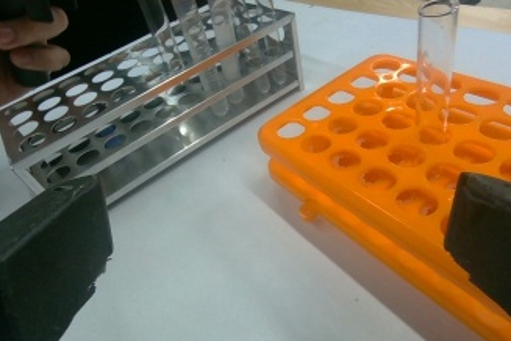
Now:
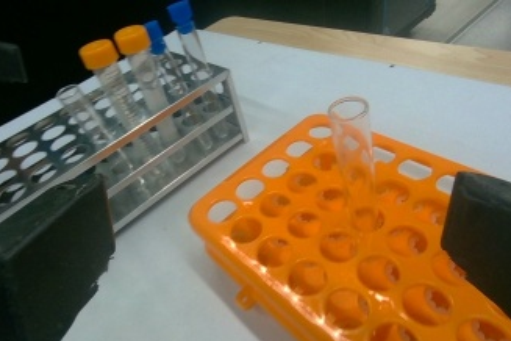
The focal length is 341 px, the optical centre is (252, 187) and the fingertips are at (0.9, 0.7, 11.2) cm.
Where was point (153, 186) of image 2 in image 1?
[213, 123]
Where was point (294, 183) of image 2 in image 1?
[360, 109]
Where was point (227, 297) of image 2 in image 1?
[288, 216]
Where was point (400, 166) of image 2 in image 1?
[466, 95]
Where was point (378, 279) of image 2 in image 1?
[446, 180]
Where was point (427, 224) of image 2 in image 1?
[494, 139]
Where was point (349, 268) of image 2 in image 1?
[417, 171]
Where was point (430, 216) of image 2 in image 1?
[497, 133]
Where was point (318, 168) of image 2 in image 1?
[383, 96]
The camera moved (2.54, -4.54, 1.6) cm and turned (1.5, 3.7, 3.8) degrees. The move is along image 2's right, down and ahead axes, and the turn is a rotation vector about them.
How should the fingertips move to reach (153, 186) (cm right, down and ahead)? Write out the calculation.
Same point in image 1: (213, 123)
Lens distortion: small
Corrected for the turn = (213, 123) rotated by (-1.5, -3.7, -3.8) degrees = (187, 135)
Parallax in y = 135 - 186 = -51 px
Pixels from centre = 135 - 187 = -52 px
Depth = (focal length × move down - pixels from centre × move ahead) / parallax = (341 × (-4.54) - (-52) × 1.6) / (-51) = (-1548.14 - (-83.2)) / (-51) = -1464.94 / (-51) = 28.7 cm
Right of the camera = (x - centre x) × depth / focal length = (153 - 252) × 28.7 / 341 = -8.3 cm
Down from the camera = (y - centre y) × depth / focal length = (186 - 187) × 28.7 / 341 = -0.1 cm
Offset = (right, down, depth) - fingertips = (-8.3, -0.1, 28.7) - (0.9, 0.7, 11.2) = (-9.2, -0.8, 17.5) cm
Between the fingers? no
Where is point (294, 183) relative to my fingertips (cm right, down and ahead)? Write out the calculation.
Same point in image 1: (360, 109)
Lens distortion: small
Corrected for the turn = (360, 109) rotated by (-1.5, -3.7, -3.8) degrees = (331, 114)
Parallax in y = 114 - 183 = -69 px
Pixels from centre = 114 - 187 = -73 px
Depth = (focal length × move down - pixels from centre × move ahead) / parallax = (341 × (-4.54) - (-73) × 1.6) / (-69) = (-1548.14 - (-116.8)) / (-69) = -1431.34 / (-69) = 20.7 cm
Right of the camera = (x - centre x) × depth / focal length = (294 - 252) × 20.7 / 341 = 2.5 cm
Down from the camera = (y - centre y) × depth / focal length = (183 - 187) × 20.7 / 341 = -0.2 cm
Offset = (right, down, depth) - fingertips = (2.5, -0.2, 20.7) - (0.9, 0.7, 11.2) = (1.6, -0.9, 9.5) cm
Between the fingers? no
